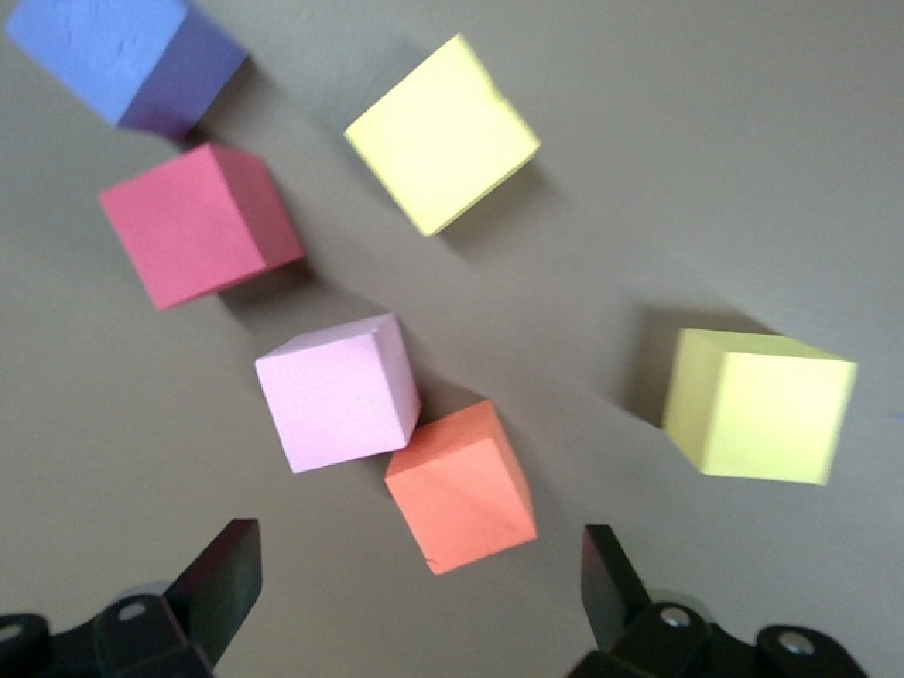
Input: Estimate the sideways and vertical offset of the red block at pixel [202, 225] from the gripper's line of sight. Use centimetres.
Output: Left by 10.7 centimeters and up by 10.9 centimeters
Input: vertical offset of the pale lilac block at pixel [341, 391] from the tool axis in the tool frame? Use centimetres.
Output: Up by 3.1 centimeters
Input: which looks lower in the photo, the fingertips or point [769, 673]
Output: Point [769, 673]
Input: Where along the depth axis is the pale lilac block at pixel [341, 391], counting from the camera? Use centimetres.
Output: 26.1 centimeters
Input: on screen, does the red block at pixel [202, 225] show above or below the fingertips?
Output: Above
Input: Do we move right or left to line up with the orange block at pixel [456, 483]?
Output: Right
